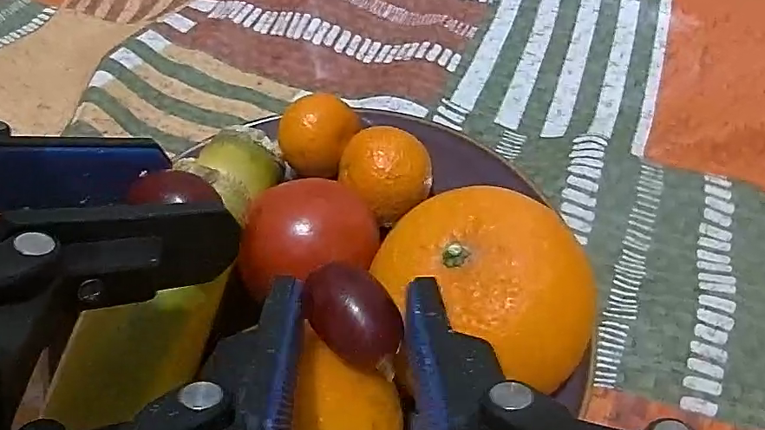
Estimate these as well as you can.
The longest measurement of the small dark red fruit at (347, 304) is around 2.7 cm.
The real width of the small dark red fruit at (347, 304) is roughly 1.8 cm.
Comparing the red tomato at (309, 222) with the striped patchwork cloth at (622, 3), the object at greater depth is the striped patchwork cloth.
